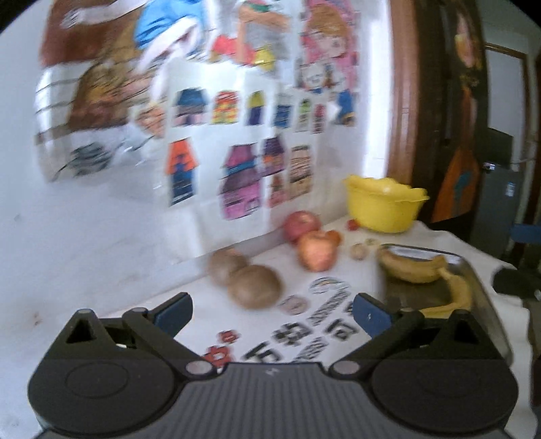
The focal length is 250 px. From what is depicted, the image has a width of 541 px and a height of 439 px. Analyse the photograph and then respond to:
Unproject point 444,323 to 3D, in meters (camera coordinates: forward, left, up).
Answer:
(0.074, -0.065, -0.034)

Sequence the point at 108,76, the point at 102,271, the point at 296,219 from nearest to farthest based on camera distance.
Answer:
the point at 108,76 < the point at 102,271 < the point at 296,219

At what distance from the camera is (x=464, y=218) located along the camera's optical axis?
42.79 inches

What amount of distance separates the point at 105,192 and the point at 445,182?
3.467 feet

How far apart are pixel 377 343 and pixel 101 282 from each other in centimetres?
29.4

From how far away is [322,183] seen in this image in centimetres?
52.1

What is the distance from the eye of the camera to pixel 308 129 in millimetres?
437

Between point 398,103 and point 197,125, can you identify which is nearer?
point 197,125

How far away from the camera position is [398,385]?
0.05 meters

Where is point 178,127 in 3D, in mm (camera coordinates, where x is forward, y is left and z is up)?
(260, 112, 126)

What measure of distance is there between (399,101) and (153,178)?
61.5 cm

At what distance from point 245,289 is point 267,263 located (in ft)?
0.38

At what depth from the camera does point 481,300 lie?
282 millimetres

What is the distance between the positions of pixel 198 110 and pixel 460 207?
125.1cm

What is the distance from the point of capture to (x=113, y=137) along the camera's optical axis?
21.0 centimetres

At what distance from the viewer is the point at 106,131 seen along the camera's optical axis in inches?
7.90

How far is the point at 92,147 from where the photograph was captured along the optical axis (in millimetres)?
195

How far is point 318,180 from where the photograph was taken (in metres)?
0.51

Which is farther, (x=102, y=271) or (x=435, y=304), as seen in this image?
(x=435, y=304)

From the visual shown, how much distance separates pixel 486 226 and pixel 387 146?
1.36 m

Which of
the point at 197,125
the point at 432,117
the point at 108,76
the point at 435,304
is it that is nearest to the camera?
the point at 108,76

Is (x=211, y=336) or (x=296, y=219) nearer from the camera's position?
(x=211, y=336)

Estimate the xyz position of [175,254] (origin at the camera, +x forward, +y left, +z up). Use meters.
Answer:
(0.307, 0.127, -0.026)
